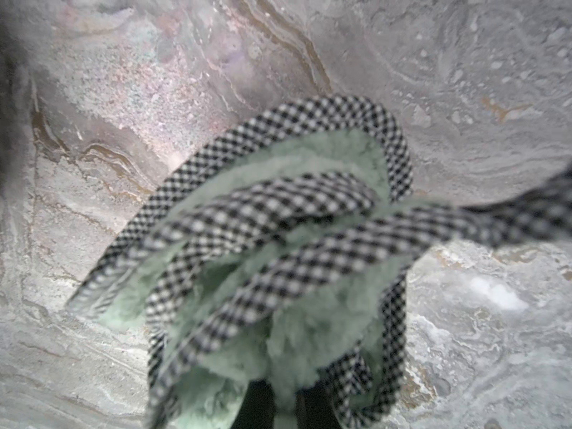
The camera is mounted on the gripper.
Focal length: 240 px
Farther one, pixel (539, 143) or pixel (36, 369)?
A: pixel (36, 369)
B: pixel (539, 143)
Answer:
A: pixel (36, 369)
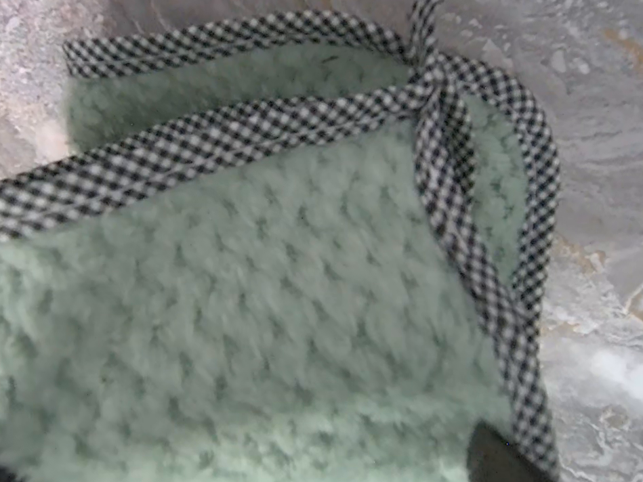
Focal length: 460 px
Farther one, pixel (638, 459) or pixel (301, 60)?
A: pixel (301, 60)
B: pixel (638, 459)
Answer:
B: pixel (638, 459)
